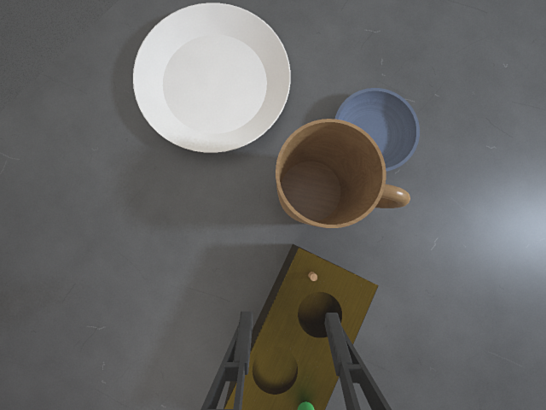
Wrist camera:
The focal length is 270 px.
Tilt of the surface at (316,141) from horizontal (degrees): 87
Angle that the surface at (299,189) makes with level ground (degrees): 0
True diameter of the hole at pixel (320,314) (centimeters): 3.3
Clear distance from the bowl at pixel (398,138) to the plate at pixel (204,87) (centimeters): 4.7
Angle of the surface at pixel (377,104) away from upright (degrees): 48
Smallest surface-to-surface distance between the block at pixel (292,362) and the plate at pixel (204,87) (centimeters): 10.0
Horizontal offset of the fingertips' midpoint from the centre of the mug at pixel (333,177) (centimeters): 8.5
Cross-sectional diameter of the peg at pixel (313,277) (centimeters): 0.5
